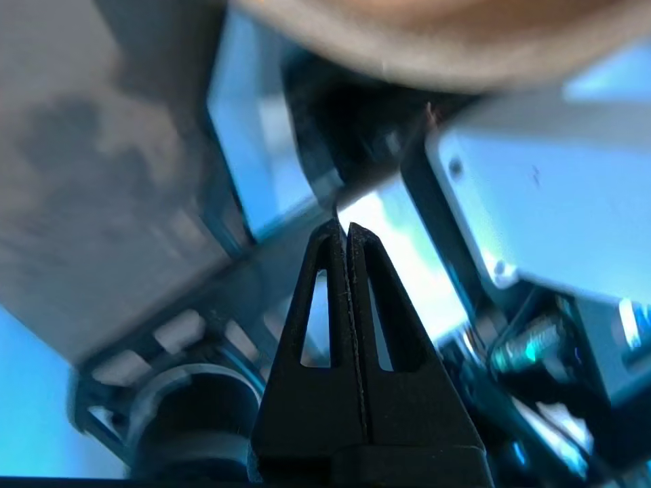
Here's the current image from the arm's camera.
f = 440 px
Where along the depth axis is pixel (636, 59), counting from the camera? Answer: 277 mm.
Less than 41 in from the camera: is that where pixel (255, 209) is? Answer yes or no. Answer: Yes.
